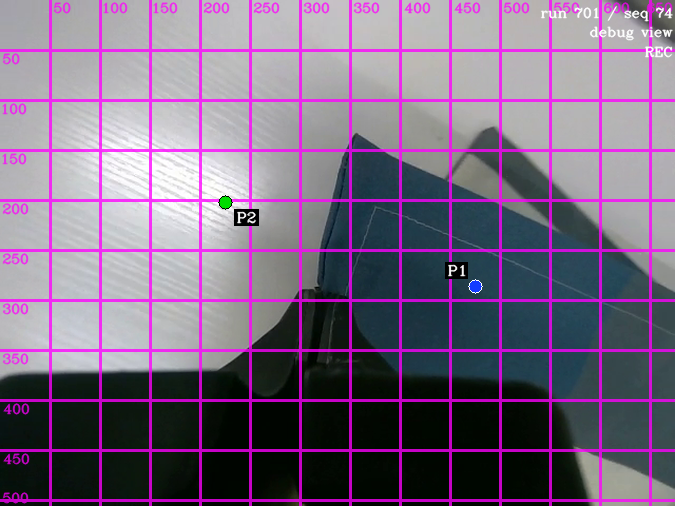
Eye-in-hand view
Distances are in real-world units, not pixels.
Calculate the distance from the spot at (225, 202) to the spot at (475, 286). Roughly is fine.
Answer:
That's roughly 14 centimeters.
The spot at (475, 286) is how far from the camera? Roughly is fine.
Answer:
Estimated at 22 centimeters.
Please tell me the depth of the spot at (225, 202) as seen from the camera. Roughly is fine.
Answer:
Maybe 21 centimeters.
